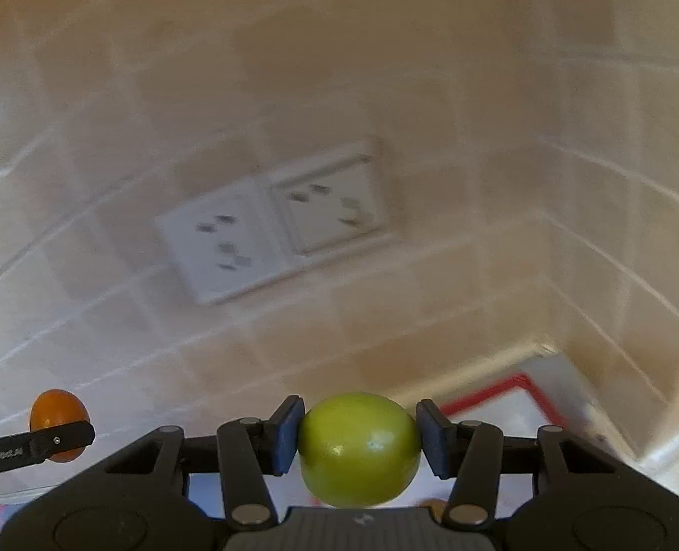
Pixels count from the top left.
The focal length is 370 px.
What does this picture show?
A black gripper holds a round yellow-green fruit in front of a beige tiled wall with white power sockets, while a small orange fruit-like object is held at the left edge.
Going by depth from the camera, is the double white wall socket at (271, 230) the nearer one relative to the green apple at (358, 449)? (Y/N)
N
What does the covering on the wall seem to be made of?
Ceramic tiles
From the camera, how far is the spot at (513, 299) (inches)?
about 13.5 inches
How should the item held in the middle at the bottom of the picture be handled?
Grip it gently but securely so it doesn't bruise or slip.
